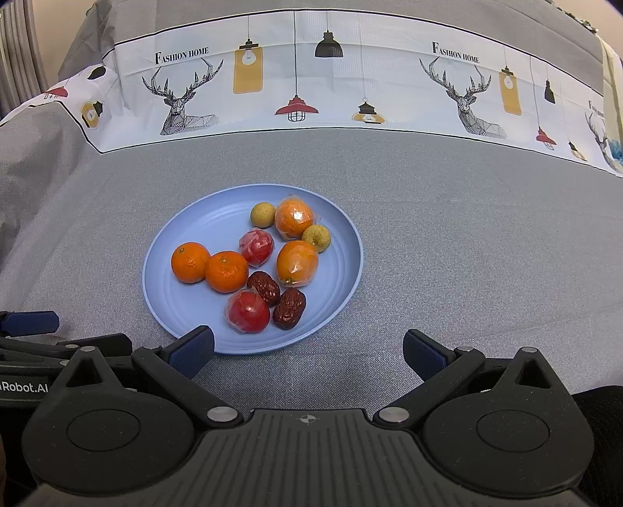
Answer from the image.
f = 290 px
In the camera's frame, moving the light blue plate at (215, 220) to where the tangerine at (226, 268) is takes 1 inch to the right, 2 inches down and 3 inches back.
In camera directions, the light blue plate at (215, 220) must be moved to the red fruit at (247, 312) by 2 inches to the right, 3 inches down and 4 inches back.
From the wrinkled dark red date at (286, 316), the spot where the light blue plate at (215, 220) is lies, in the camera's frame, 3 inches to the left, 3 inches up and 4 inches forward.
